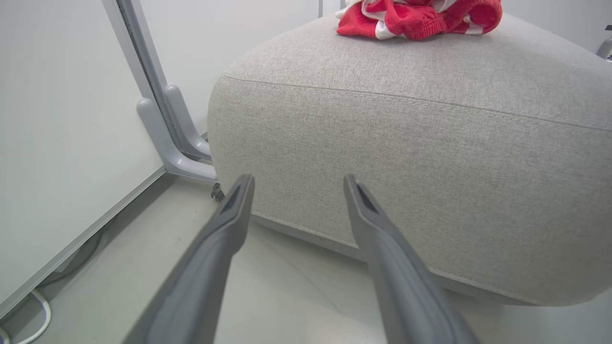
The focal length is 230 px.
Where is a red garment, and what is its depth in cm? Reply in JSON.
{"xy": [381, 19], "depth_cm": 27.8}
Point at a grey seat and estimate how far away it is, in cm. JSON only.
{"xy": [464, 118], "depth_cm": 20.8}
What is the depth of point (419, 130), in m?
0.220
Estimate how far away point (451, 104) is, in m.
0.212
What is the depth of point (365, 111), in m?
0.236
